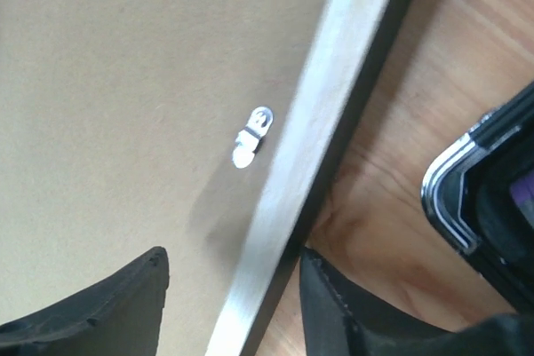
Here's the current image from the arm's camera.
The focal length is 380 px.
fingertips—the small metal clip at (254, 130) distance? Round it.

Approx. 5 centimeters

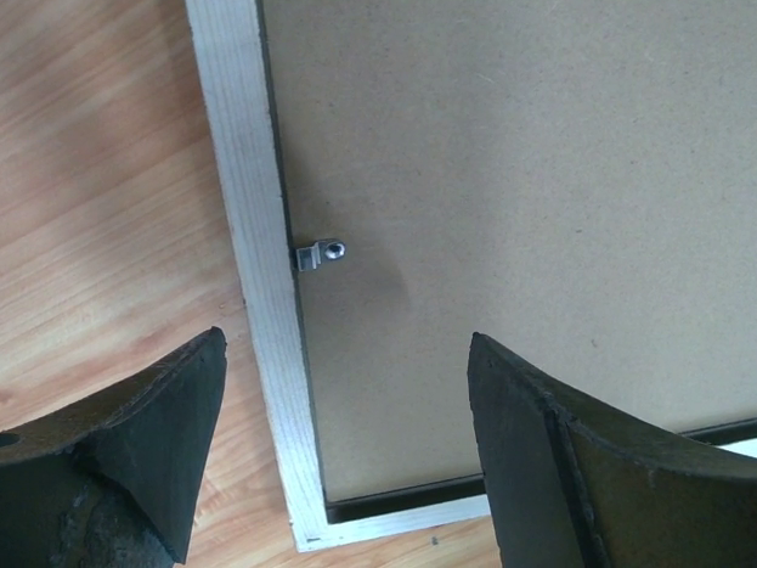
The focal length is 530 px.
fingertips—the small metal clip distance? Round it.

Approx. 3 centimeters

